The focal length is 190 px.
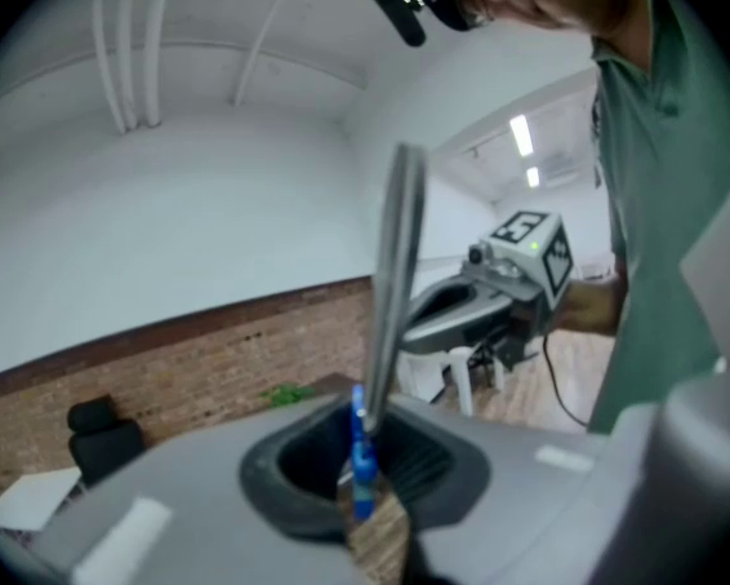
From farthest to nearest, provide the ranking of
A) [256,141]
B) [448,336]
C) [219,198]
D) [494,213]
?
1. [494,213]
2. [256,141]
3. [219,198]
4. [448,336]

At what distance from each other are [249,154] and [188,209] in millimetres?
582

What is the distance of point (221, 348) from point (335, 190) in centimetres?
139.0

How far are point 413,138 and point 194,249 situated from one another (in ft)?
5.215

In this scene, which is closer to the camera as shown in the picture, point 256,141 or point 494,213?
point 256,141

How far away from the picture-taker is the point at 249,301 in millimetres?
1072

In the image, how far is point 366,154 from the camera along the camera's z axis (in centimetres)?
154.8

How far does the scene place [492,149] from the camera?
8.468ft

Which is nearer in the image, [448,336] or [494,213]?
[448,336]

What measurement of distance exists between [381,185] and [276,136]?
0.928 meters

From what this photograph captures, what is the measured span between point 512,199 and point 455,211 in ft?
9.680

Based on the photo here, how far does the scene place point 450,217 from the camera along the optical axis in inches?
111.51

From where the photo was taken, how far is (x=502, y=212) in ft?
15.192

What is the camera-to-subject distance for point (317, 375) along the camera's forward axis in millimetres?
1257

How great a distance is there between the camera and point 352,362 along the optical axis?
144.7cm

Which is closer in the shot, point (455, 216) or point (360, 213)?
point (360, 213)

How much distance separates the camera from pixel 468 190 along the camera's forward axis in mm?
3739

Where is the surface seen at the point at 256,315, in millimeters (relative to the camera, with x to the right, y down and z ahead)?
(-665, 139, 1084)

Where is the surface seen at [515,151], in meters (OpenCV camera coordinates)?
(2.794, -2.629, 2.661)

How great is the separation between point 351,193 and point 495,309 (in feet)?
5.491

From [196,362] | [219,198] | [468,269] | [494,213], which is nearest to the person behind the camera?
[468,269]

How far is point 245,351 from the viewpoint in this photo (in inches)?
39.52

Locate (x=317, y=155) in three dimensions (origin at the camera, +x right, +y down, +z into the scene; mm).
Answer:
(-383, -1144, 1411)
